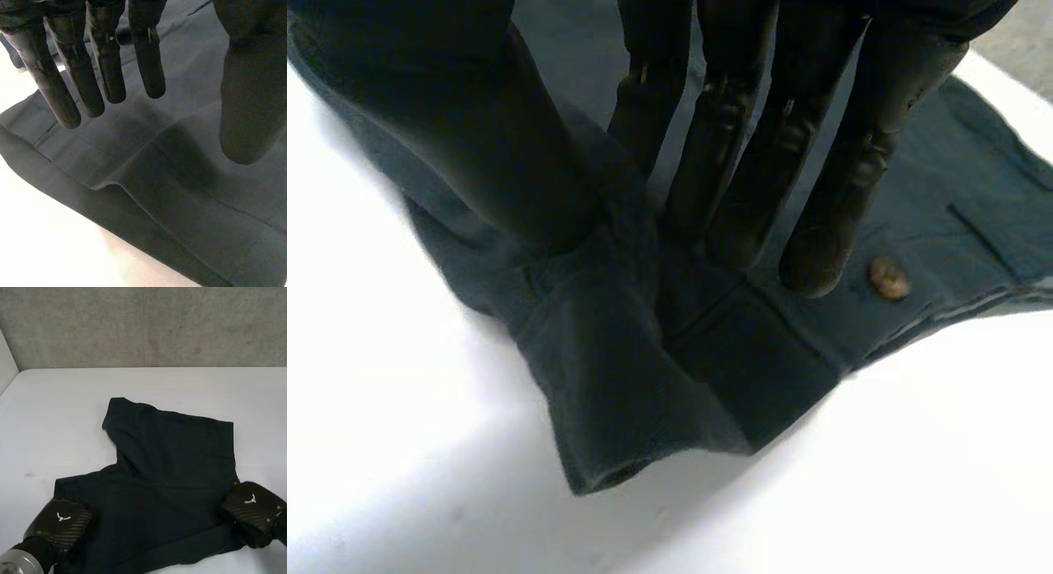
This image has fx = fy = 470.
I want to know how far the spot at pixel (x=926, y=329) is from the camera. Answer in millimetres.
Somewhere near 188 mm.
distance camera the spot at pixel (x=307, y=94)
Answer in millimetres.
The spot at pixel (x=307, y=94) sits about 162 mm away.
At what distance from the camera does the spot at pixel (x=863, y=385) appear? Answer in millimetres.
Roughly 163 mm.
